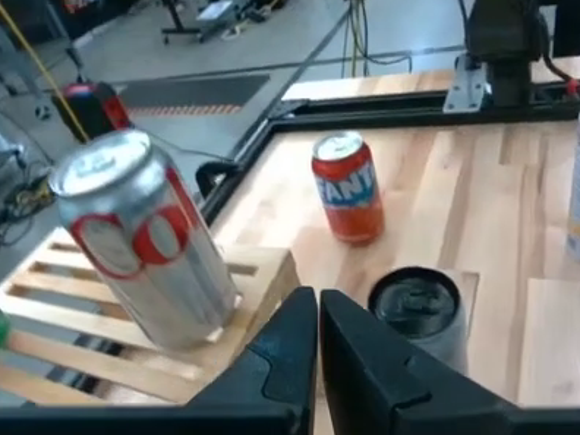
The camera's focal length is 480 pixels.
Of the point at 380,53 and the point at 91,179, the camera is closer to the point at 91,179.
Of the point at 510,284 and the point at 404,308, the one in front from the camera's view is the point at 404,308.
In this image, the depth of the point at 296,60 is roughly 3.336 m.
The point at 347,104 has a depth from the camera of 0.806 m.
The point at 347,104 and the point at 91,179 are 0.634 m apart.
